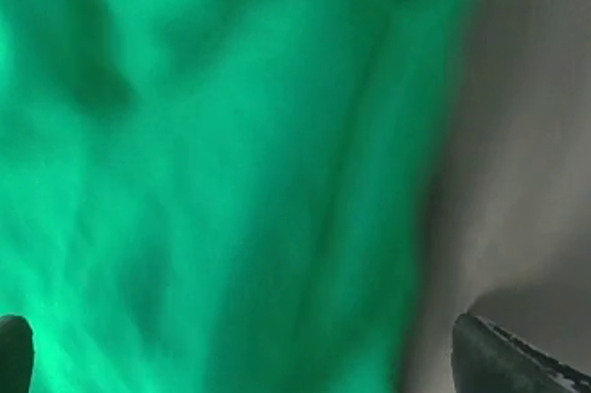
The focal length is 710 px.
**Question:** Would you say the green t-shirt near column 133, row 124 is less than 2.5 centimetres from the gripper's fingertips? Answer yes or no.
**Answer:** No.

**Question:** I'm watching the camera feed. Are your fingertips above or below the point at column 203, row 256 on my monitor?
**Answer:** Below.

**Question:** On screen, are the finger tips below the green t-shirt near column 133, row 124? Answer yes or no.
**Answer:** Yes.

